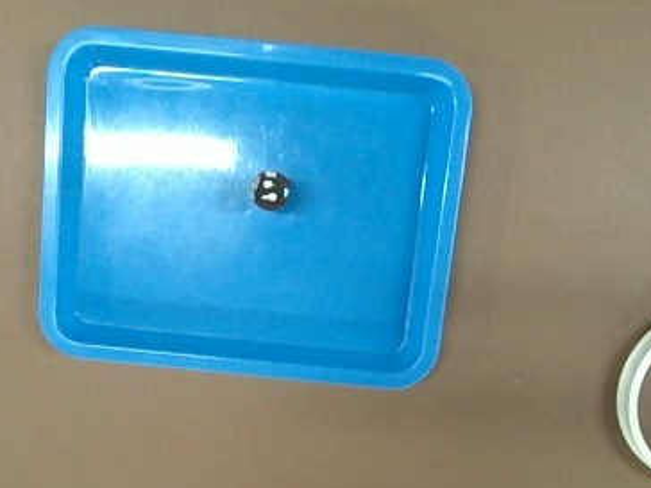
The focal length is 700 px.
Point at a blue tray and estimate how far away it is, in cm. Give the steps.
Location: (304, 270)
Endpoints: (45, 188), (454, 227)
Apparent span = √((454 - 45)² + (227 - 188)²) = 411 px
Real span ≈ 33.2 cm
Distance = focal length · real span / apparent span = 700 · 33.2 / 411 = 56.5 cm
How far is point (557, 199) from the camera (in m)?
0.58
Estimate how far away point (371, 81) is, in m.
0.55
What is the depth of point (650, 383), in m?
0.60
